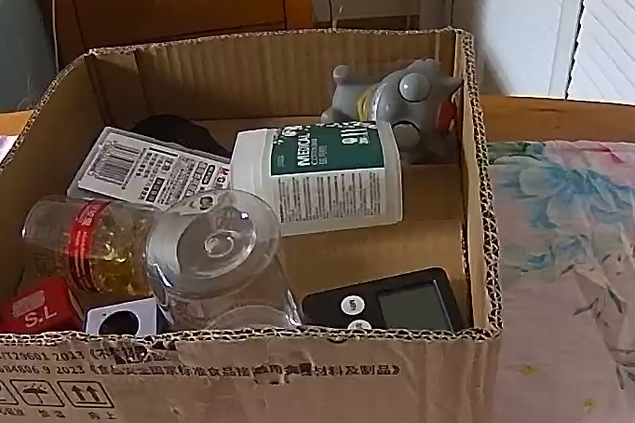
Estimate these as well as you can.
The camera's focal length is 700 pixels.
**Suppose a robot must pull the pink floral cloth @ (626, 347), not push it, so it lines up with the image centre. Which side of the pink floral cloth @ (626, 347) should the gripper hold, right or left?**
Left

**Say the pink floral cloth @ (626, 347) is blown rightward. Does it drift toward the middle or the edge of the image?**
The edge

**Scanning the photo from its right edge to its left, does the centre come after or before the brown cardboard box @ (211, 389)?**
Before

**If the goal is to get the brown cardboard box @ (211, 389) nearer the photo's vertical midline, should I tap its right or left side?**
Left

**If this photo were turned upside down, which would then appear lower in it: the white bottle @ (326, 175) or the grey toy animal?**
The grey toy animal

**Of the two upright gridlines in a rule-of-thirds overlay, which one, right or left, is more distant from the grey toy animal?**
Left

